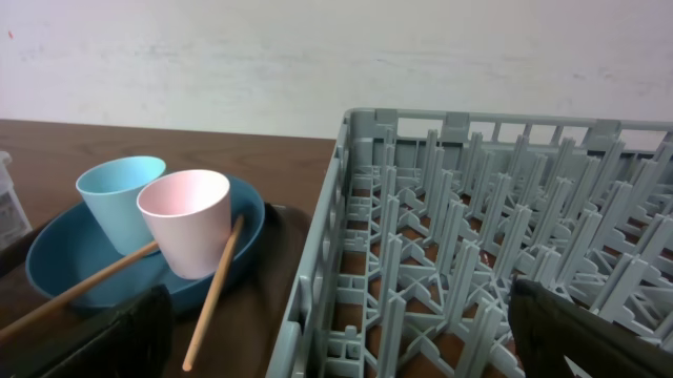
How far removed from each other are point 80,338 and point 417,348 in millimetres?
236

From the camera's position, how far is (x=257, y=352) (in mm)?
263

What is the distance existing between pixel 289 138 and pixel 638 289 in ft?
1.693

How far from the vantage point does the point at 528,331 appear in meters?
0.081

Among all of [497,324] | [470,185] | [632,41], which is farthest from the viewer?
[632,41]

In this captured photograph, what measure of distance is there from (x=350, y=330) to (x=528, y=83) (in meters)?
0.486

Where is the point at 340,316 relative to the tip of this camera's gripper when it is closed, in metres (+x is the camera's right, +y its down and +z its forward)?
(0.006, 0.073, 0.190)

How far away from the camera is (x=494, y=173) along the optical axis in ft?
1.498

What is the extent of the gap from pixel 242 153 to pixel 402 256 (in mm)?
345

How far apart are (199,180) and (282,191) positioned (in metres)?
0.157

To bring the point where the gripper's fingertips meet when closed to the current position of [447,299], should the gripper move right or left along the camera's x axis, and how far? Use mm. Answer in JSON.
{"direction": "right", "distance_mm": 91}

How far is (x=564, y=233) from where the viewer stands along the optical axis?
0.364 m

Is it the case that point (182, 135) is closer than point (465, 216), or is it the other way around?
point (465, 216)

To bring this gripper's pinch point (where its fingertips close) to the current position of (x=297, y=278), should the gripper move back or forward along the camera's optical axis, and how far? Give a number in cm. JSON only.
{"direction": "forward", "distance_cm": 10.2}

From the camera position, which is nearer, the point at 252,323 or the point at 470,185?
the point at 252,323

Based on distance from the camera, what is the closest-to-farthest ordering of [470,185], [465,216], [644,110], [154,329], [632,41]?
1. [154,329]
2. [465,216]
3. [470,185]
4. [632,41]
5. [644,110]

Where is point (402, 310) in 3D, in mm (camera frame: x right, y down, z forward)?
(40, 71, 197)

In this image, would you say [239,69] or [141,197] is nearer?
[141,197]

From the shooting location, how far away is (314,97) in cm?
59.3

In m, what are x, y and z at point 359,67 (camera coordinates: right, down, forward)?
(0.042, -0.196, 0.558)

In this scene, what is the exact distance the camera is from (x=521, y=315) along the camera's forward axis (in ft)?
0.278

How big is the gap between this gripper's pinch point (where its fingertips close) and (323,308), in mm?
152

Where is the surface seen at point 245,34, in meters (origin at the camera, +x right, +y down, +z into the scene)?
(-0.144, -0.252, 0.557)

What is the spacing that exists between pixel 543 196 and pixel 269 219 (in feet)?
1.129

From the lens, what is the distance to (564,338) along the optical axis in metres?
0.070

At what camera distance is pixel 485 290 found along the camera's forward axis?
300mm

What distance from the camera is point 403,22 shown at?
0.518m
